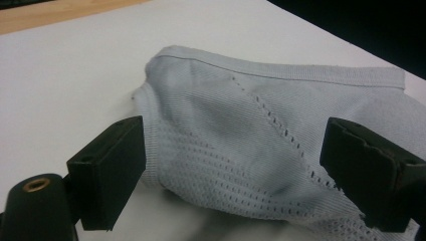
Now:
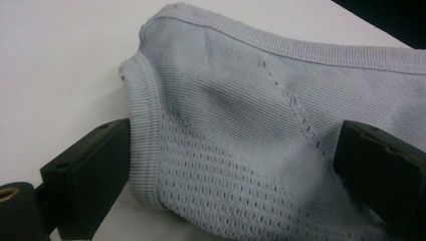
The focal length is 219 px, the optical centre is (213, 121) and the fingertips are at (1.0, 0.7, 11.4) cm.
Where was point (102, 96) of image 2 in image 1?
[119, 115]
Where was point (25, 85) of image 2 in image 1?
[60, 111]
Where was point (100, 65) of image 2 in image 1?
[117, 93]
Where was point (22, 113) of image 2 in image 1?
[59, 132]
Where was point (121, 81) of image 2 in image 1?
[133, 104]
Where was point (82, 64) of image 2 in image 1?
[103, 93]
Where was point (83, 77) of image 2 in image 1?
[104, 103]
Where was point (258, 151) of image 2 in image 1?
[236, 143]
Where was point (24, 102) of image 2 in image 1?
[60, 124]
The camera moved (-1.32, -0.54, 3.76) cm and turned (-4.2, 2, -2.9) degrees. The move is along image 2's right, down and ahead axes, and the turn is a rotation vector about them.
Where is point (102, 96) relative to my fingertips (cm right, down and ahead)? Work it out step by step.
Match in image 1: (119, 115)
Lens distortion: small
Corrected for the turn = (119, 115) rotated by (4.2, -2, 2.9) degrees = (110, 94)
Disparity in x = 110 − 102 = 8 px, too small to triangulate
Estimated depth ≈ 14.0 cm
Right of the camera = (x − centre x) × depth ÷ focal length = (102 − 213) × 14.0 ÷ 219 = -7.1 cm
Down from the camera = (y − centre y) × depth ÷ focal length = (96 − 121) × 14.0 ÷ 219 = -1.6 cm
Offset = (right, down, depth) − fingertips = (-7.1, -1.6, 14.0) − (1.0, 0.7, 11.4) = (-8.1, -2.3, 2.6) cm
Between the fingers? no
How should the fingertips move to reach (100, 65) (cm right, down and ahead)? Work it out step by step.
Match in image 1: (117, 93)
Lens distortion: small
Corrected for the turn = (117, 93) rotated by (4.2, -2, 2.9) degrees = (108, 71)
Disparity in x = 108 − 100 = 8 px, too small to triangulate
Estimated depth ≈ 15.4 cm
Right of the camera = (x − centre x) × depth ÷ focal length = (100 − 213) × 15.4 ÷ 219 = -7.9 cm
Down from the camera = (y − centre y) × depth ÷ focal length = (65 − 121) × 15.4 ÷ 219 = -3.9 cm
Offset = (right, down, depth) − fingertips = (-7.9, -3.9, 15.4) − (1.0, 0.7, 11.4) = (-8.9, -4.6, 4.0) cm
Between the fingers? no
